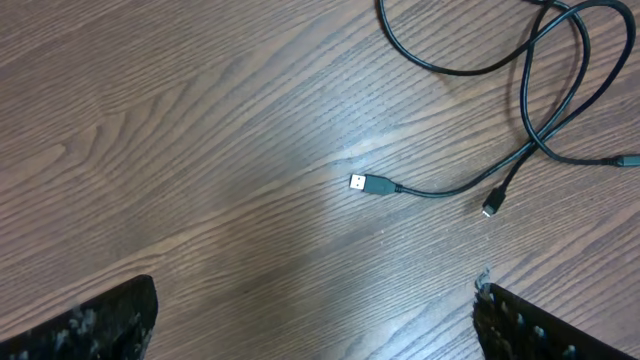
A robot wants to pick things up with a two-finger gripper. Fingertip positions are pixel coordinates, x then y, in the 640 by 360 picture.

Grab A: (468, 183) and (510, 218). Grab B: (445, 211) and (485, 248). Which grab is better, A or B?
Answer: A

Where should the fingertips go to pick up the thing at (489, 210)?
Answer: [[473, 178], [513, 214]]

